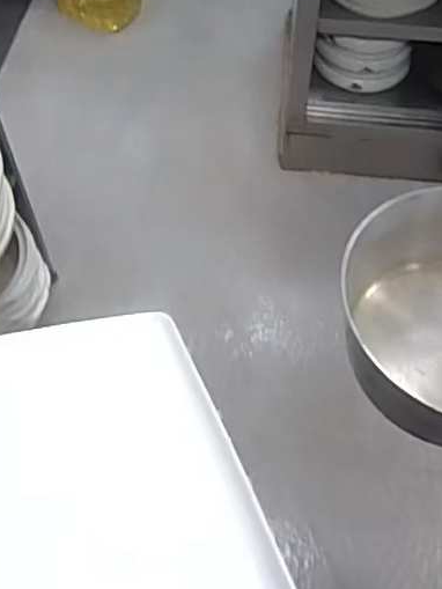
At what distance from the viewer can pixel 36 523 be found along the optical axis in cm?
48.4

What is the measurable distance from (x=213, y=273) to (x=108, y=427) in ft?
4.151

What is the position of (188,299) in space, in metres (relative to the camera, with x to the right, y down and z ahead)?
(-0.082, 0.006, 1.746)

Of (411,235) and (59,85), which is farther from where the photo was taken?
(59,85)

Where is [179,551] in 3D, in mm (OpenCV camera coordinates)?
(-26, 170, 480)

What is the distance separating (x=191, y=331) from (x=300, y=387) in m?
0.296

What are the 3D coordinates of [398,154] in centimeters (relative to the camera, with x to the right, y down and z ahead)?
(51.8, -40.9, 190.1)

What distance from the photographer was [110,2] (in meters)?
2.334

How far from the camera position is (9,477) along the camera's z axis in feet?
1.665

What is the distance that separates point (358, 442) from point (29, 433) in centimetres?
113.8

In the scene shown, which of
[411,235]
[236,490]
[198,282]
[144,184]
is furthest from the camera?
[144,184]

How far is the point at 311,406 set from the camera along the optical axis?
1.595 m

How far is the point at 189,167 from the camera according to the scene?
6.619 ft

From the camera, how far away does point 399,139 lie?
1876 millimetres

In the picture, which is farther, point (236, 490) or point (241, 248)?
point (241, 248)

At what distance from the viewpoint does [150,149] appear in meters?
2.044

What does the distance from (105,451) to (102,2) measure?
7.118 feet

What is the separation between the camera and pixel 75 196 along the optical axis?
197.2cm

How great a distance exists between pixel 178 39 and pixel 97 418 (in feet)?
6.315

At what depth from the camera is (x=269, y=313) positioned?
68.42 inches

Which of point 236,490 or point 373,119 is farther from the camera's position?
point 373,119

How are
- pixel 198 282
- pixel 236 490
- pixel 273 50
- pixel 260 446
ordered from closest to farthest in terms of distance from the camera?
pixel 236 490
pixel 260 446
pixel 198 282
pixel 273 50

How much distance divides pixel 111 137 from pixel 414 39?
3.132ft
